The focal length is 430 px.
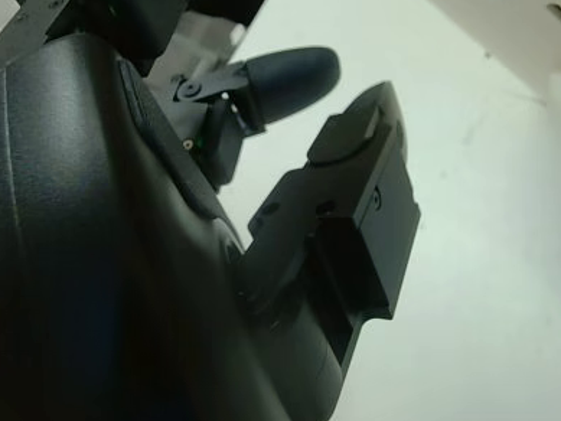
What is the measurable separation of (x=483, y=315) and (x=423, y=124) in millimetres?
141

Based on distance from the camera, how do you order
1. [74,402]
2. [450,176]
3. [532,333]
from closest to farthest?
[74,402] → [532,333] → [450,176]

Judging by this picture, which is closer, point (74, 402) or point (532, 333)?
point (74, 402)

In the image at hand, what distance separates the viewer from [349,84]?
402mm

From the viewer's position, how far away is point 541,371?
0.247 meters

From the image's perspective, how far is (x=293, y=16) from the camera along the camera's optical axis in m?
0.502

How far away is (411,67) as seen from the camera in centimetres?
35.2

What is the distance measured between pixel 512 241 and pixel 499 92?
0.335ft

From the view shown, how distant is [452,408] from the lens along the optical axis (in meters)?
0.276

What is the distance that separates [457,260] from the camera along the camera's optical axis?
0.292m

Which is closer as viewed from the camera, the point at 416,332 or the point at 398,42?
the point at 416,332

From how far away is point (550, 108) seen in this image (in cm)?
26.9

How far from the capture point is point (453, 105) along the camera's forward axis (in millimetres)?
316

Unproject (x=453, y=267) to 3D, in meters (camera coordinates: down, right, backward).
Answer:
(0.036, 0.112, -0.292)

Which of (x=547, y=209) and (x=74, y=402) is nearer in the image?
(x=74, y=402)

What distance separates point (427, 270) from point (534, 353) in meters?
0.075

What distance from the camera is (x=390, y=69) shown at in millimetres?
369

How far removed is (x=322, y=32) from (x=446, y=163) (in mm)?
227

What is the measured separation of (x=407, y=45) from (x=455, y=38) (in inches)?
1.72

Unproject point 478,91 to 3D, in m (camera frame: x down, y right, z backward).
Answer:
(-0.085, 0.142, -0.305)

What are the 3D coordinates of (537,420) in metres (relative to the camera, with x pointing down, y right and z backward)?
(0.107, 0.132, -0.243)

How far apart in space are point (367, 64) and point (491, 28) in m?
0.220

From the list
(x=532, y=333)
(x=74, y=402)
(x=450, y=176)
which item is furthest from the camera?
(x=450, y=176)
